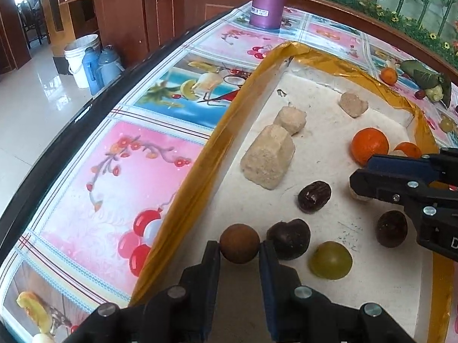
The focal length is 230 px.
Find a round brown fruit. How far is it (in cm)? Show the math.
Position in the image: (239, 243)
Edges: (232, 263), (245, 224)
Size in the image = sqrt((245 - 232)**2 + (263 - 224)**2) = 41 px
True size ~ 2.2 cm
Depth = focal length * true size / size in the image = 230 * 2.2 / 41 = 12.3 cm
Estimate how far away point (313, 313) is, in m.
0.064
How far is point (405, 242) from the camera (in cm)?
15.1
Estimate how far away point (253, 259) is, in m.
0.135
